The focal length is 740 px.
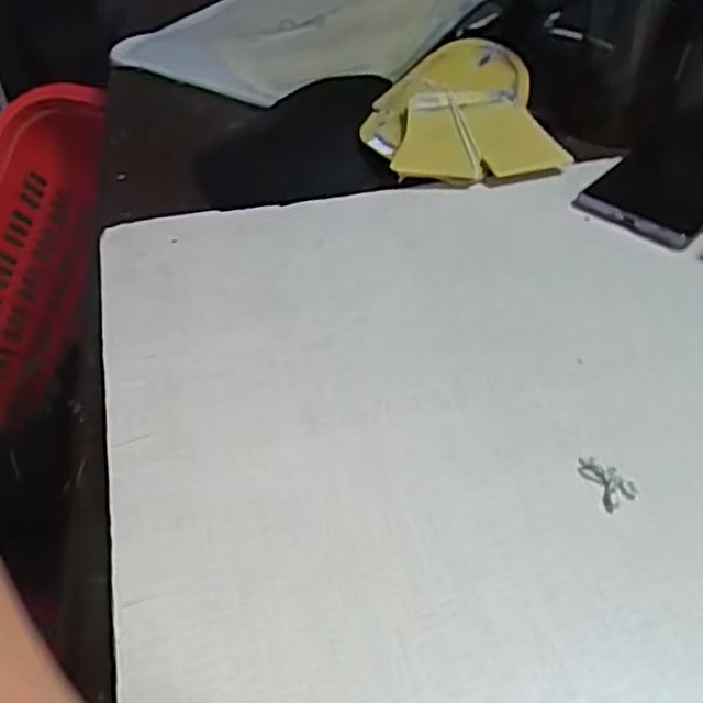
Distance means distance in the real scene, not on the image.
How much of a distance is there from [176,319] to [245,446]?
0.100m

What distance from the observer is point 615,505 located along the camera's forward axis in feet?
1.042

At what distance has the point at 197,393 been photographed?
36.3 cm

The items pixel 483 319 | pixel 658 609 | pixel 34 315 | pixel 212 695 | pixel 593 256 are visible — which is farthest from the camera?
pixel 34 315

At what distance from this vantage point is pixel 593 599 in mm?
291

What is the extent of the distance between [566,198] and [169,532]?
1.050 feet

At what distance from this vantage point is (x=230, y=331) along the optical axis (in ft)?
1.289

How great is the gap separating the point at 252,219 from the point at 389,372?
0.154 metres

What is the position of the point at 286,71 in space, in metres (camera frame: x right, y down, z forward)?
(-0.050, -0.215, 0.569)

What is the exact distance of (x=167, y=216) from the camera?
459 millimetres

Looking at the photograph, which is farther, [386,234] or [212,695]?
[386,234]

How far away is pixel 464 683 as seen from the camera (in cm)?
26.8

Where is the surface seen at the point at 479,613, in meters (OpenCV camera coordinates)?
(0.050, 0.102, 0.287)

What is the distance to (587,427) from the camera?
0.348 metres

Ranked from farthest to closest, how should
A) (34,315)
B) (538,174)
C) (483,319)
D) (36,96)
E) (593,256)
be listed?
1. (34,315)
2. (36,96)
3. (538,174)
4. (593,256)
5. (483,319)

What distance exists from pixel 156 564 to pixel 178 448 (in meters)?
0.058

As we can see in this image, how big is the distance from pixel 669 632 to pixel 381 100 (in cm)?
37.4

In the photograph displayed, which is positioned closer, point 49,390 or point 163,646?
point 163,646

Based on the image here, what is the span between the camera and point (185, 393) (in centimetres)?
36.3

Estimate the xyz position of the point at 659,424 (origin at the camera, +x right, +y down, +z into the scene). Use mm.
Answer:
(146, 35, 351)

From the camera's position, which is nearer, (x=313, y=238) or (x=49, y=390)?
(x=313, y=238)

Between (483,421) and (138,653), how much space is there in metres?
0.178

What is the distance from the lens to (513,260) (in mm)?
437
